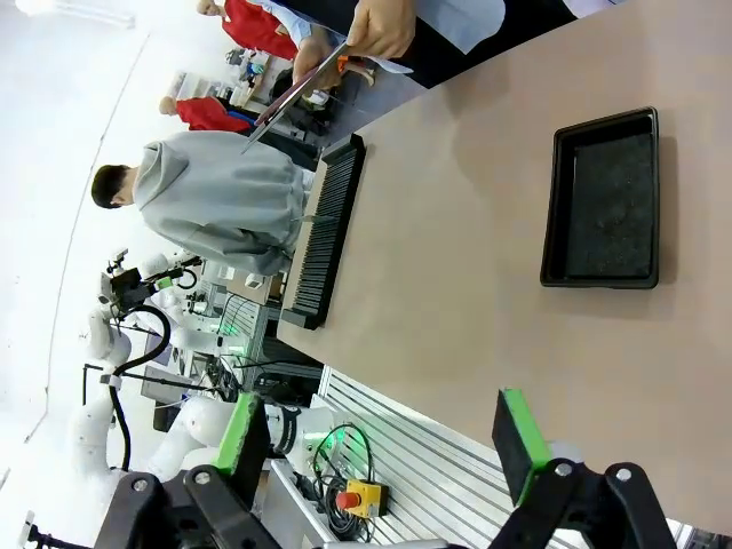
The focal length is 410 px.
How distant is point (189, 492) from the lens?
94 mm

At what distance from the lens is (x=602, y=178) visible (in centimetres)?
39.1

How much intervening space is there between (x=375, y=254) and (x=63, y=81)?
561.6 cm

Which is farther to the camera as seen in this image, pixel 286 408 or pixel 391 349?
pixel 286 408

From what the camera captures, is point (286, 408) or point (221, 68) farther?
point (221, 68)

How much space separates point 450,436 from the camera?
719mm

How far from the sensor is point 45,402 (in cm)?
403.2

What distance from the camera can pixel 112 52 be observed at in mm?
4125

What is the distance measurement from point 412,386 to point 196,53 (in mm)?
5800

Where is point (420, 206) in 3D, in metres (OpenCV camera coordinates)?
(0.094, -0.137, 0.716)

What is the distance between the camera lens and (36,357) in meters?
3.98

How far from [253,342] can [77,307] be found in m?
3.74

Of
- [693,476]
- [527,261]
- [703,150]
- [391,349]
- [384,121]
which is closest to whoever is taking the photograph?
[693,476]

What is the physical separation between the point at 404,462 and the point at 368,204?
565mm

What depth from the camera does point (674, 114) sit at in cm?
32.0

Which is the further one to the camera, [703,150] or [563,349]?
[563,349]

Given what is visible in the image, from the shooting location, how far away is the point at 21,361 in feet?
12.72

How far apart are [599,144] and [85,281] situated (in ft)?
17.83

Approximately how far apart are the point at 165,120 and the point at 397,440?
527.1 centimetres

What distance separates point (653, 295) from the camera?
324 mm

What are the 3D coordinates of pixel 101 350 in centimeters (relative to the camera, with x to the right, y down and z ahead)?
(-65.2, 16.4, 85.5)

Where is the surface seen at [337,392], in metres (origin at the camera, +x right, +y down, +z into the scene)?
(-0.082, 0.308, 1.134)

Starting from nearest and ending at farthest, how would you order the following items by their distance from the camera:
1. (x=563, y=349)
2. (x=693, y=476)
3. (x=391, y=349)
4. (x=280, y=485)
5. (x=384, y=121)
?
(x=693, y=476) < (x=563, y=349) < (x=391, y=349) < (x=384, y=121) < (x=280, y=485)
